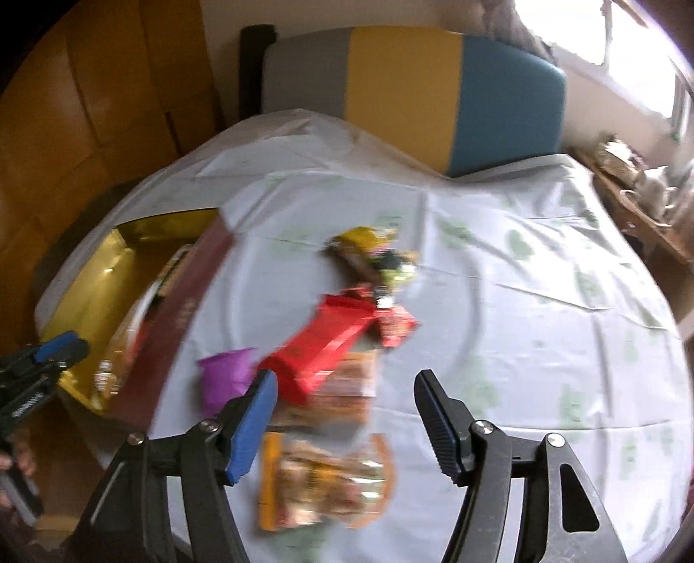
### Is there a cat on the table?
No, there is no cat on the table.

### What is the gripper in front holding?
The gripper in front isn't holding anything; its jaws are open.

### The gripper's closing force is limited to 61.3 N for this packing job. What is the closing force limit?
61.3 N

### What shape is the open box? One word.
Rectangular

### So how far away from us is the red packet at pixel (321, 342) in this picture? Answer in a sentence.
The distance from the camera to the red packet at pixel (321, 342) is 8.3 inches.

